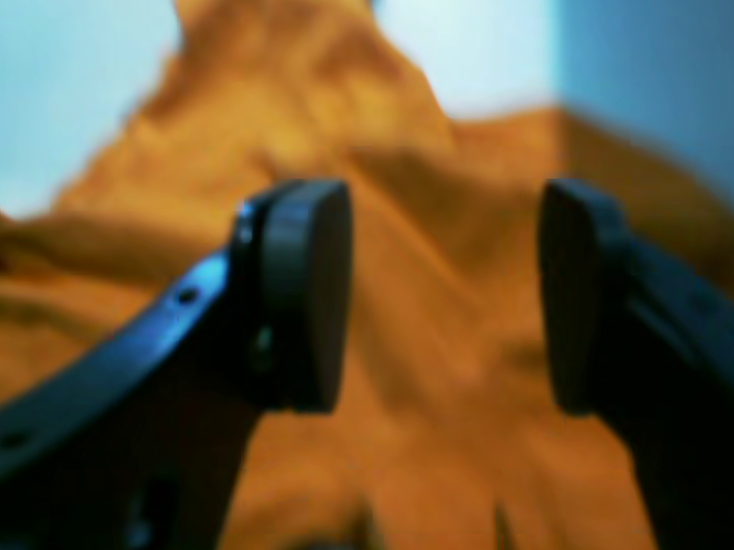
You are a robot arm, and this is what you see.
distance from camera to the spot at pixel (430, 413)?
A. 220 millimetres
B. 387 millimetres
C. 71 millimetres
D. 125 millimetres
A. 220 millimetres
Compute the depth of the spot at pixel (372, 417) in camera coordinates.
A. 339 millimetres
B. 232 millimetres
B. 232 millimetres
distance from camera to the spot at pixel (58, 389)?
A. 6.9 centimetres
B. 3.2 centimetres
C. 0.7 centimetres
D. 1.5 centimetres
A. 6.9 centimetres
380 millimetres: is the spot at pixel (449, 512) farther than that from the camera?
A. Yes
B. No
B. No
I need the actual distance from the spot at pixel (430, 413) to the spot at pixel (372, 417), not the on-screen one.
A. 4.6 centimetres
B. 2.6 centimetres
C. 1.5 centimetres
B. 2.6 centimetres
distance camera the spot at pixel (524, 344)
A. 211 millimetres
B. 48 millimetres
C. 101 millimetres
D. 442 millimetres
A. 211 millimetres
